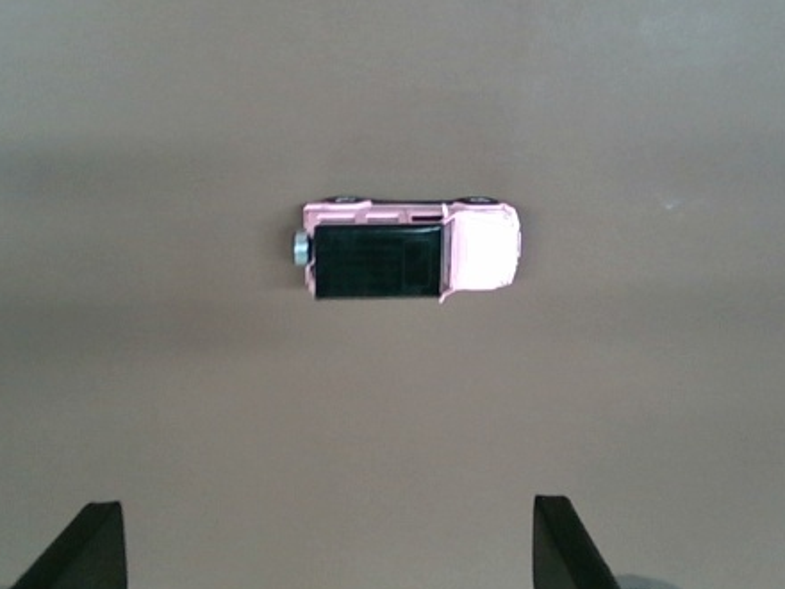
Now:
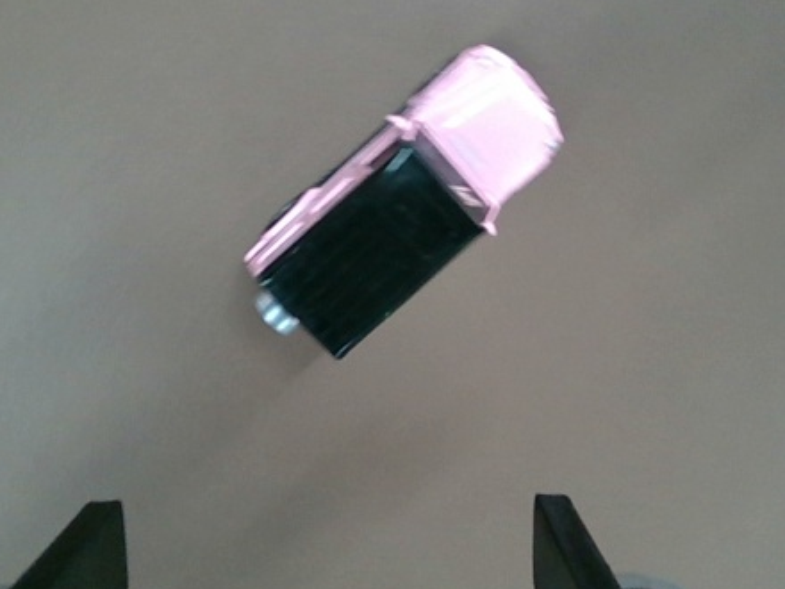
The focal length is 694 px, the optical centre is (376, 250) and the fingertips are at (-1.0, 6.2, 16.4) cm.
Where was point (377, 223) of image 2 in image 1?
[396, 251]
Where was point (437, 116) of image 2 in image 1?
[462, 222]
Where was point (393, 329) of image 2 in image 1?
[357, 307]
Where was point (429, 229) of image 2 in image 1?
[417, 274]
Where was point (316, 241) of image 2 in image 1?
[359, 235]
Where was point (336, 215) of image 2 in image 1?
[379, 230]
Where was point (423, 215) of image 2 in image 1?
[421, 265]
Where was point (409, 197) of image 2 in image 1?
[421, 250]
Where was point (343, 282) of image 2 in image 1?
[354, 264]
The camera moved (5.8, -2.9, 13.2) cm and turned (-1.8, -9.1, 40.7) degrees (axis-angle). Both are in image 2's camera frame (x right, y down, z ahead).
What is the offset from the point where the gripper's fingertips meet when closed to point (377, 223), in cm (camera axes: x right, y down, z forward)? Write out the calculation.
In image 1: (396, 251)
Lens distortion: small
Corrected for the turn = (396, 251) rotated by (1.8, 9.1, -40.7) degrees = (487, 179)
Parallax in x = 487 - 377 = 110 px
Pixels from centre = 487 - 376 = 111 px
Depth = (focal length * move right - pixels from centre * move ahead) / parallax = (694 * 5.8 - 111 * 13.2) / 110 = (4025.2 - 1465.2) / 110 = 2560 / 110 = 23.3 cm
Right of the camera = (x - centre x) * depth / focal length = (377 - 376) * 23.3 / 694 = 0.0 cm
Down from the camera = (y - centre y) * depth / focal length = (223 - 250) * 23.3 / 694 = -0.9 cm
Offset = (right, down, depth) - fingertips = (0.0, -0.9, 23.3) - (-1.0, 6.2, 16.4) = (1.0, -7.1, 6.9) cm
Is that point where the fingertips would close? no
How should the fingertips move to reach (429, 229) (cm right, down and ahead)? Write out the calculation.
In image 1: (417, 274)
Lens distortion: small
Corrected for the turn = (417, 274) rotated by (1.8, 9.1, -40.7) degrees = (519, 183)
Parallax in x = 519 - 429 = 90 px
Pixels from centre = 519 - 376 = 143 px
Depth = (focal length * move right - pixels from centre * move ahead) / parallax = (694 * 5.8 - 143 * 13.2) / 90 = (4025.2 - 1887.6) / 90 = 2137.6 / 90 = 23.8 cm
Right of the camera = (x - centre x) * depth / focal length = (429 - 376) * 23.8 / 694 = 1.8 cm
Down from the camera = (y - centre y) * depth / focal length = (229 - 250) * 23.8 / 694 = -0.7 cm
Offset = (right, down, depth) - fingertips = (1.8, -0.7, 23.8) - (-1.0, 6.2, 16.4) = (2.8, -6.9, 7.4) cm
Is that point where the fingertips would close? no
